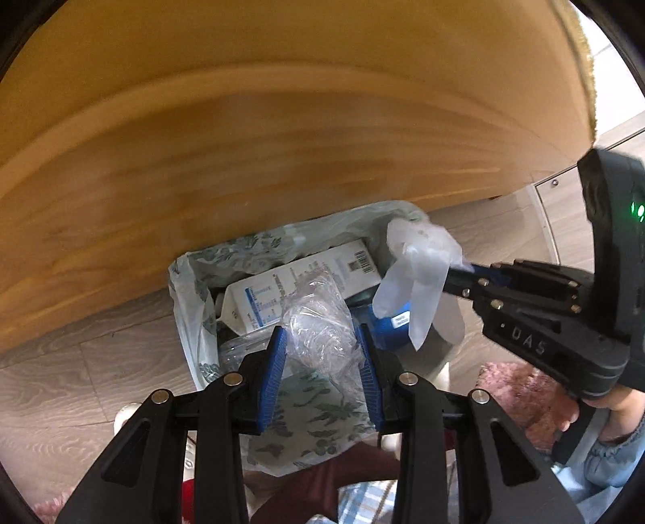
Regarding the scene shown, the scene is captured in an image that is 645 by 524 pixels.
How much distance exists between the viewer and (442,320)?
0.205 metres

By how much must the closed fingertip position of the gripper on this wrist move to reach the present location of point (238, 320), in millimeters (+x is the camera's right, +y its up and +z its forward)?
(-84, -17, 116)

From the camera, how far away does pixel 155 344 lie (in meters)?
0.316

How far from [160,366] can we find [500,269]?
1.459 ft

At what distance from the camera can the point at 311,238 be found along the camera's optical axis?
0.260 metres

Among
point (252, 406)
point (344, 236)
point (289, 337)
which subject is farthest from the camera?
point (344, 236)

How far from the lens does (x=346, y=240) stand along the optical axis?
0.982ft

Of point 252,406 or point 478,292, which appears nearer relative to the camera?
point 252,406

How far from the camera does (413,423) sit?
0.056 meters

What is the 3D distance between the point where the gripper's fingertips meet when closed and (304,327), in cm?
1.8

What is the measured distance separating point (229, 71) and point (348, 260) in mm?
257

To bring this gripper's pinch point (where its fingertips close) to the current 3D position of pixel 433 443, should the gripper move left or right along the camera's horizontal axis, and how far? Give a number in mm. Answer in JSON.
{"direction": "right", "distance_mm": 30}

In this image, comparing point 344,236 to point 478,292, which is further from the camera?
point 344,236

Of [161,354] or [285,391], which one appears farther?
[161,354]

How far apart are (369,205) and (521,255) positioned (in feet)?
2.696

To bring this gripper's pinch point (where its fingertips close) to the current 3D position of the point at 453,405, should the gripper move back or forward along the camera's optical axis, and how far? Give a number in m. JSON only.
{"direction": "back", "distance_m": 0.067}

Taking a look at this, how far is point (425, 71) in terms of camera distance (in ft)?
0.250

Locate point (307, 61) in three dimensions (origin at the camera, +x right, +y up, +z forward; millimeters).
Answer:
(-4, 72, 62)

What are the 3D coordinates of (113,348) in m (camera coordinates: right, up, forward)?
(-0.330, -0.124, 0.281)

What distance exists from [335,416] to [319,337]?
0.430 feet

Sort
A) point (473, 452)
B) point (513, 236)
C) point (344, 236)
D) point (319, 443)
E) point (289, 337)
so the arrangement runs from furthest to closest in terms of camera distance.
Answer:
point (513, 236) > point (344, 236) > point (319, 443) > point (289, 337) > point (473, 452)

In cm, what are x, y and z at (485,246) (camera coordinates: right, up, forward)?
(49.3, 7.1, 61.1)

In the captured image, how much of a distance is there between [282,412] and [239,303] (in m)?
0.121

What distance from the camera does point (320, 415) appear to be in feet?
0.676

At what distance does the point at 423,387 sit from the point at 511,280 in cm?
12.6

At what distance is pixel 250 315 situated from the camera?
0.251 m

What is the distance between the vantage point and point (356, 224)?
27.2 cm
